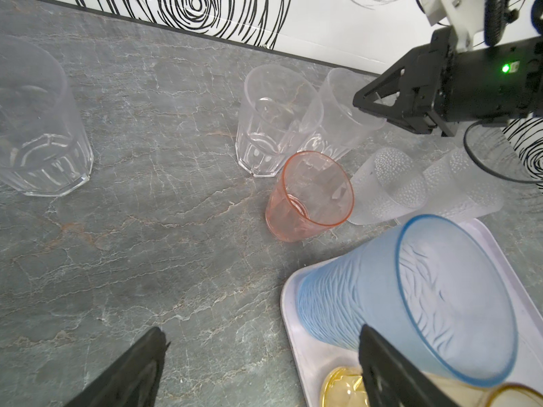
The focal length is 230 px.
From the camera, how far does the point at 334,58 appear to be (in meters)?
0.481

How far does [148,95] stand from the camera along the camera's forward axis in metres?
0.281

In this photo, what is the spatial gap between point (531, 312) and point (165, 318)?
50.3 centimetres

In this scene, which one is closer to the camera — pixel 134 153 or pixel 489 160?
pixel 134 153

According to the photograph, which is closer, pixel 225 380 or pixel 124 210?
pixel 225 380

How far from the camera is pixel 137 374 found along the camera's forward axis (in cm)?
7.1

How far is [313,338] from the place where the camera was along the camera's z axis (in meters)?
0.229

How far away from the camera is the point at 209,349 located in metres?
0.198

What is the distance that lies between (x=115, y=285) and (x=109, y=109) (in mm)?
185

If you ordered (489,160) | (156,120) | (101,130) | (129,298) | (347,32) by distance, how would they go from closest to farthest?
(129,298), (101,130), (156,120), (347,32), (489,160)

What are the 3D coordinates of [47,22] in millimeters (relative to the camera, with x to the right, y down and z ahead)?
(-276, -208, 273)

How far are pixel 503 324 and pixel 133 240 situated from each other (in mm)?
278

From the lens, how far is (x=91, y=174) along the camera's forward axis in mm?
222

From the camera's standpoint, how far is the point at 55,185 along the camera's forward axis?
189 mm

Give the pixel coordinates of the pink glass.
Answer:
(310, 197)

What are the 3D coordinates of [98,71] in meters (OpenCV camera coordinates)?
(-0.210, -0.149, 0.270)

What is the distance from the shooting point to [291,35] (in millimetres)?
428

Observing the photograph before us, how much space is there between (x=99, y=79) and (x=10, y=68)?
11.1cm
